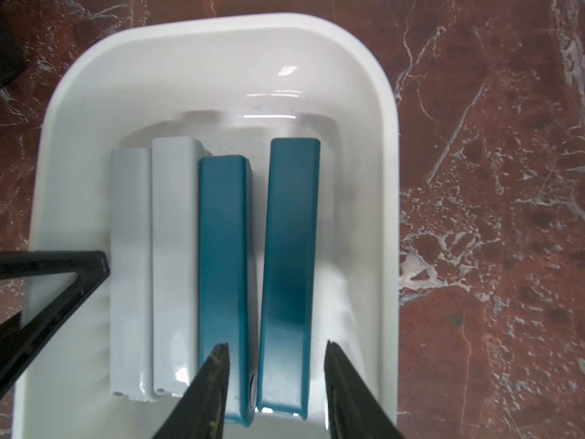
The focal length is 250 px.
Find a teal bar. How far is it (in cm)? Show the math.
Location: (294, 163)
Opposite edges: (263, 276), (313, 279)
Size in pixels = sqrt((313 - 263)^2 + (279 - 276)^2) = 50 px
Real size ≈ 2.6 cm
Depth = focal length * real size / size in pixels = 250 * 2.6 / 50 = 13.0 cm
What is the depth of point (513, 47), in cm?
15.3
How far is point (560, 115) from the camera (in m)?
0.15
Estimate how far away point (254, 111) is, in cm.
17.0
